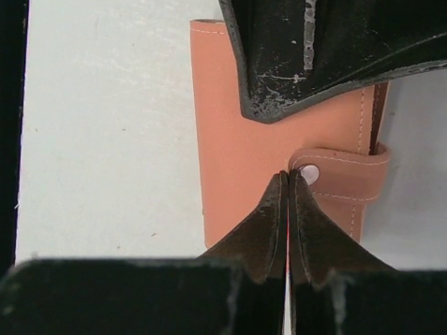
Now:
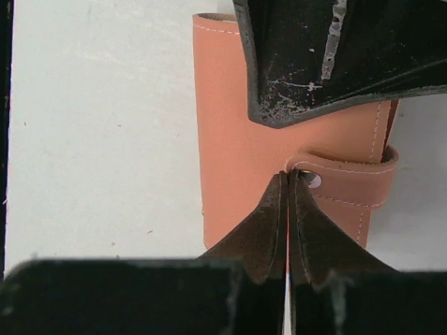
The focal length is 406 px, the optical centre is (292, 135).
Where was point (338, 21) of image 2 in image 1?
[311, 6]
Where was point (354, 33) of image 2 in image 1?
[331, 22]
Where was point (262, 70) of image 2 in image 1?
[251, 64]
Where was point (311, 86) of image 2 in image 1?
[296, 78]
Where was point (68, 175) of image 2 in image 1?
[76, 179]
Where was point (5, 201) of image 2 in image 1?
[16, 206]
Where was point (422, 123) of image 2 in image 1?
[413, 122]
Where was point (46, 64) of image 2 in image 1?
[56, 72]
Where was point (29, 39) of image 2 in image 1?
[41, 50]
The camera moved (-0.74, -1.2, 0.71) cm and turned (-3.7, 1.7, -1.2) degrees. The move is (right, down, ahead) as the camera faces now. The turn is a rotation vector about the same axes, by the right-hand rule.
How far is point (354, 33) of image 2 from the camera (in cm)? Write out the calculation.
Same point in image 1: (331, 22)
Lens distortion: small
Without the rotation = (331, 22) rotated by (3.7, -1.7, 1.2) degrees = (322, -6)
Disparity in y = -6 - 33 = -39 px
Pixels from centre = -6 - 135 = -141 px
Depth = (focal length * move down - pixels from centre * move ahead) / disparity = (406 * (-1.2) - (-141) * 0.71) / (-39) = (-487.2 - (-100.11)) / (-39) = -387.09 / (-39) = 9.9 cm
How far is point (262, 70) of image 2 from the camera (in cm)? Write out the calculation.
Same point in image 1: (251, 64)
Lens distortion: small
Without the rotation = (251, 64) rotated by (3.7, -1.7, 1.2) degrees = (240, 35)
Disparity in y = 35 - 70 = -35 px
Pixels from centre = 35 - 135 = -100 px
Depth = (focal length * move down - pixels from centre * move ahead) / disparity = (406 * (-1.2) - (-100) * 0.71) / (-35) = (-487.2 - (-71)) / (-35) = -416.2 / (-35) = 11.9 cm
